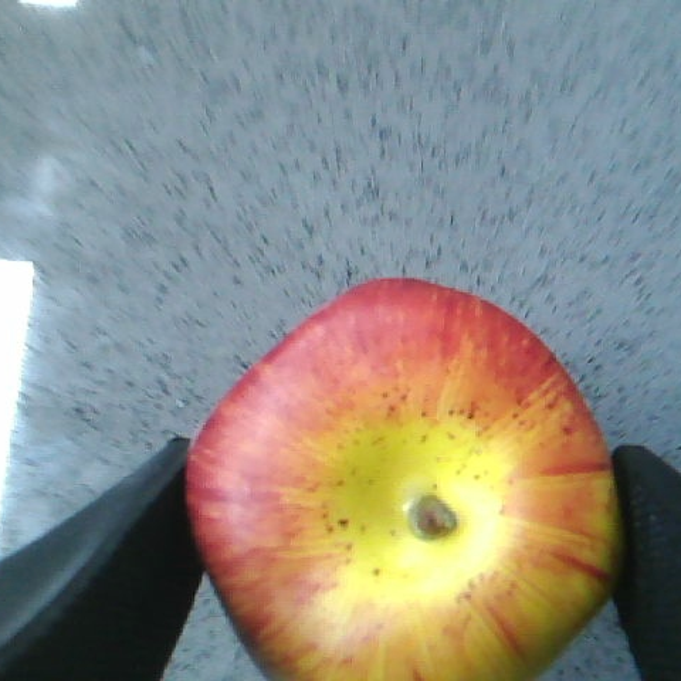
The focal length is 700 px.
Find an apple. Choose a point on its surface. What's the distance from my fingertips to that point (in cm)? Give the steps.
Where the fingertips would meet: at (412, 492), depth ≈ 12.0 cm
Apple: at (403, 507), depth ≈ 9.5 cm
Forward = object depth − fingertip depth = 9.5 − 12.0 = -2.5 cm
Right of the fingertips ≈ -0.1 cm
Down from the fingertips ≈ -0.4 cm
Total distance = √(forward² + right² + down²) = √((-2.5)² + (-0.1)² + (-0.4)²) = 2.5 cm
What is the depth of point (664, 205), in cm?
26.7
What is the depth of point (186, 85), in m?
0.264
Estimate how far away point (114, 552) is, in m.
0.082
